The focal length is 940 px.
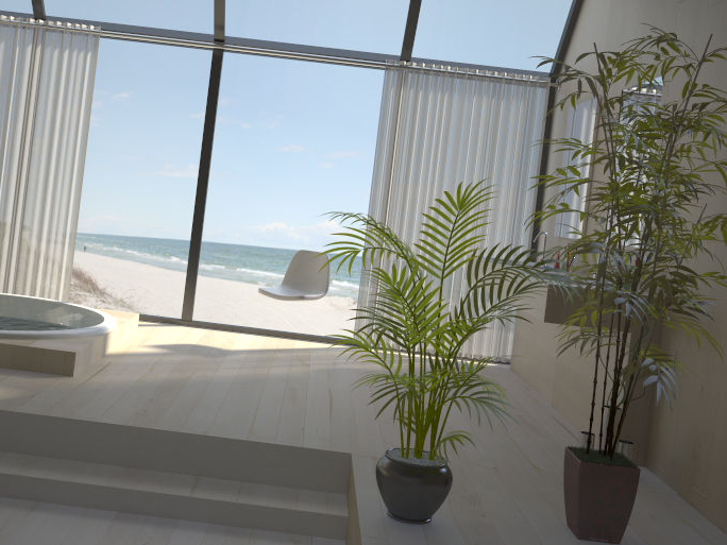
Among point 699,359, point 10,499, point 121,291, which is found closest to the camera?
point 10,499

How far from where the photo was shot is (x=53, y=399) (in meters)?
4.20

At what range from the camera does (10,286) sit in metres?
6.73

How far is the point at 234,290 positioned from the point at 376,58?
1079 cm

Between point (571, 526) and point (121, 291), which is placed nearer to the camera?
point (571, 526)

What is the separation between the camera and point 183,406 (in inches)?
174

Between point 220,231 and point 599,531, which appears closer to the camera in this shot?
point 599,531

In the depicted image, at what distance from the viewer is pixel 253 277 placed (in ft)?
56.3

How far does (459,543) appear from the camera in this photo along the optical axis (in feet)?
10.1

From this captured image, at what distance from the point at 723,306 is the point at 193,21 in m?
14.3

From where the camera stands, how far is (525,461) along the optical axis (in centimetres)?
425

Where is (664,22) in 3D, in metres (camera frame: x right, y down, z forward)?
(1.51, -1.25, 4.74)

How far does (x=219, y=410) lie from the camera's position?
443 cm

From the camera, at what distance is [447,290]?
685 centimetres

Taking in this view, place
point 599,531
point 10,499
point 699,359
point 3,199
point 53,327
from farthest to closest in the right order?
point 3,199
point 53,327
point 699,359
point 10,499
point 599,531

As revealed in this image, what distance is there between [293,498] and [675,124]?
204 cm

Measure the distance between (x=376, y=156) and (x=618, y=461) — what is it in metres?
3.86

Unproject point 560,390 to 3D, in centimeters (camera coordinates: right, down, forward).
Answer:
(111, 66, 547)

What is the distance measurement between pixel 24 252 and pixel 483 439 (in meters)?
3.83

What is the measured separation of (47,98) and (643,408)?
15.0 feet

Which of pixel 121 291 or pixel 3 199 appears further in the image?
pixel 121 291

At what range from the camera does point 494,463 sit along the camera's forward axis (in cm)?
414

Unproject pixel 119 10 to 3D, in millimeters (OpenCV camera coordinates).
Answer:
(-4310, -4635, 16113)
